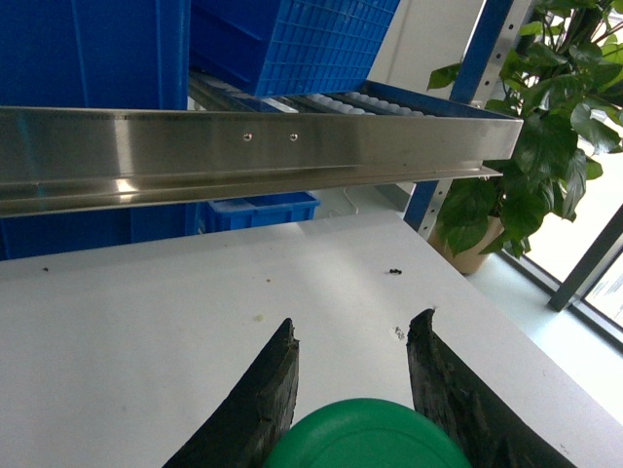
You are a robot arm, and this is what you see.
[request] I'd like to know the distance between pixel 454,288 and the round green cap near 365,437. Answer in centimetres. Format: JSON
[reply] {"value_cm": 49.7}
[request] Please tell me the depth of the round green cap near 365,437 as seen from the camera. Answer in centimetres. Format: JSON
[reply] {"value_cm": 6.7}
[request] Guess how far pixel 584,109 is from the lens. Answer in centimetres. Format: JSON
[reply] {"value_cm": 107.7}
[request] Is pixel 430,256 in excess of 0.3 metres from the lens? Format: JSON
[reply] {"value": true}
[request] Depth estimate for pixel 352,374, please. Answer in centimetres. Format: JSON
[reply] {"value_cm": 38.6}
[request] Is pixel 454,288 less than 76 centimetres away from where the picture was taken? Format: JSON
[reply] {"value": true}
